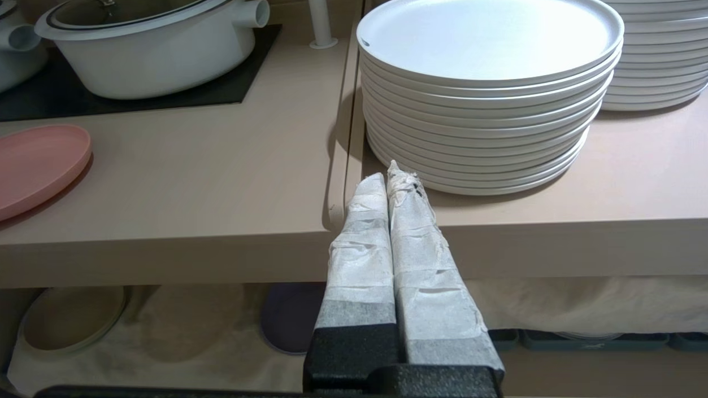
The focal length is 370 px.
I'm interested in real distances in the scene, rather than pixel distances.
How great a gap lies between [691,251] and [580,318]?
1.014ft

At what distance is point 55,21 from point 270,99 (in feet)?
1.17

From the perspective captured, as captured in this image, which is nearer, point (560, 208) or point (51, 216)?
point (560, 208)

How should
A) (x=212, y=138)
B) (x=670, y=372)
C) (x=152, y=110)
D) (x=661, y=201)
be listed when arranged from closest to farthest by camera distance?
(x=661, y=201) < (x=212, y=138) < (x=152, y=110) < (x=670, y=372)

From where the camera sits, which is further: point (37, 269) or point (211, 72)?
point (211, 72)

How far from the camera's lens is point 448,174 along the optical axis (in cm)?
32.7

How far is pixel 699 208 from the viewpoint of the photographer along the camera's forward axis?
0.31m

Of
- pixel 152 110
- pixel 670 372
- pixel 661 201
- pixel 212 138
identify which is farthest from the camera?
pixel 670 372

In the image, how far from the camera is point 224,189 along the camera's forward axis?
0.40 meters

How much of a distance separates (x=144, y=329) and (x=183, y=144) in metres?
0.50

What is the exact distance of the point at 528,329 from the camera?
2.238ft

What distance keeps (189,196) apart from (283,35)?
474 mm

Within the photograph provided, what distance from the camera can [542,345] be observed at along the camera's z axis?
26.88 inches

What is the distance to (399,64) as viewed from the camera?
0.29m

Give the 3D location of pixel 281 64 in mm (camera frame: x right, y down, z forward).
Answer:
(-128, -237, 640)

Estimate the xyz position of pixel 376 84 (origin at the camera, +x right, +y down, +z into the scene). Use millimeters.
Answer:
(20, -103, 327)

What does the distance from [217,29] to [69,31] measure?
20.2 cm

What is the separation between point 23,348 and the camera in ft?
2.46

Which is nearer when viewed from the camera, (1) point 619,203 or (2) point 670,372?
(1) point 619,203

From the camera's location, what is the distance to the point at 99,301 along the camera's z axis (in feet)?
2.67

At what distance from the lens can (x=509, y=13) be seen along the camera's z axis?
36.4 cm

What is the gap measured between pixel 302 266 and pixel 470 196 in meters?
0.18

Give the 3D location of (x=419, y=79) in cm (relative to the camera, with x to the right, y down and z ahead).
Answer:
(5.1, -9.3, 28.1)
